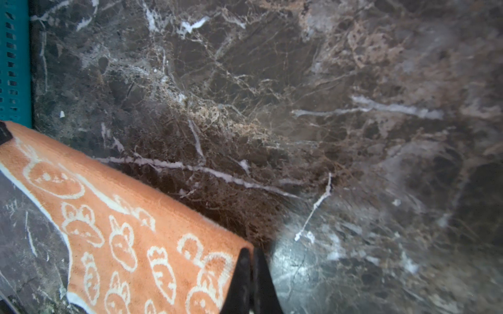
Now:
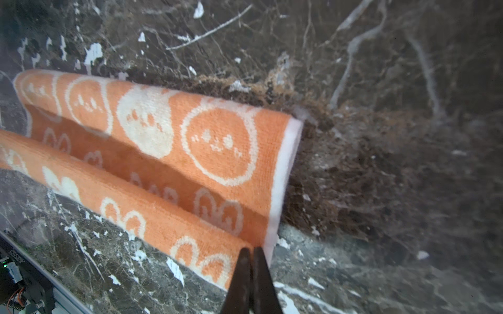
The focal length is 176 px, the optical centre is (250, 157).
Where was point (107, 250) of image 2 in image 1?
out of view
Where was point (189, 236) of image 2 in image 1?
out of view
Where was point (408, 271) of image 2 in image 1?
out of view
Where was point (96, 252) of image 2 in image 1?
out of view
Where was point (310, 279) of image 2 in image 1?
out of view
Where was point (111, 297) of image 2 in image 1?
out of view
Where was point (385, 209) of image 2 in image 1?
out of view
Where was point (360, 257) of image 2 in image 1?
out of view
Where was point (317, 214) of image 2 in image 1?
out of view
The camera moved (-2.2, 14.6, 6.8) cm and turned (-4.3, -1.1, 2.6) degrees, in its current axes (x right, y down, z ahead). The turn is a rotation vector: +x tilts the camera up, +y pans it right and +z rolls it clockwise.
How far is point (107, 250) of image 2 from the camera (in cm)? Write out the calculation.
Match in image 1: out of view, so can't triangulate
Depth ≈ 20.6 cm
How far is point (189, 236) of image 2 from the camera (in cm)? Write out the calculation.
Match in image 1: out of view, so can't triangulate
Depth ≈ 10.1 cm
